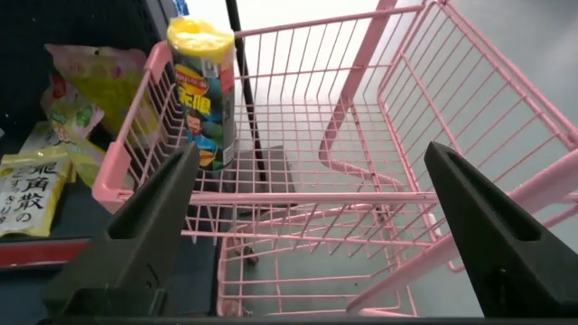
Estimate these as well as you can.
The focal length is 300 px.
Measured from the camera, the spot at (x=35, y=249) is 0.438 metres away.
The distance from the camera to the spot at (x=40, y=27) is 0.453 metres.
Checking the spot at (x=564, y=73) against the spot at (x=43, y=252), the one with less depth is the spot at (x=43, y=252).
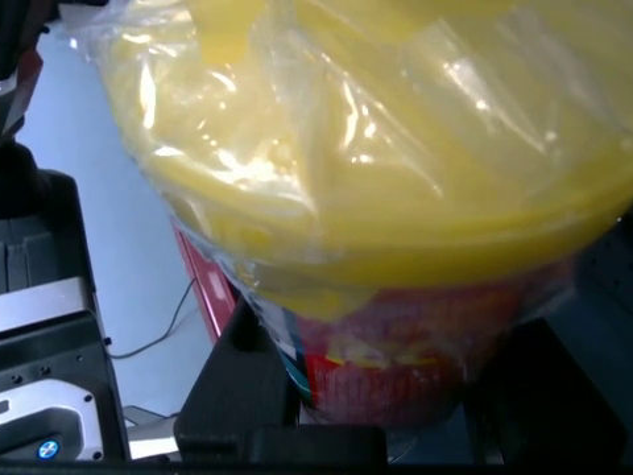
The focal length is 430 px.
Measured from the camera, the spot at (x=45, y=428) is 0.385 metres away.
The distance from the camera to the spot at (x=157, y=269) is 1.325 metres.
Checking the spot at (x=61, y=367) against the spot at (x=81, y=161), the one with less depth is the spot at (x=61, y=367).
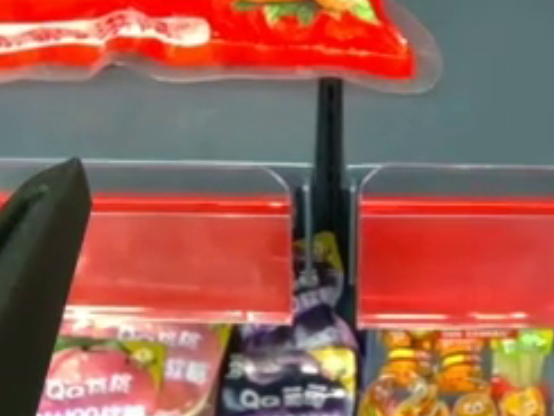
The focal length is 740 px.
Measured from the camera, the spot at (x=437, y=184) is 0.187 metres away.
The distance from the camera to the spot at (x=14, y=102) is 0.213 metres.
Checking the spot at (x=295, y=353) against the spot at (x=220, y=290), the one with less depth is the spot at (x=220, y=290).
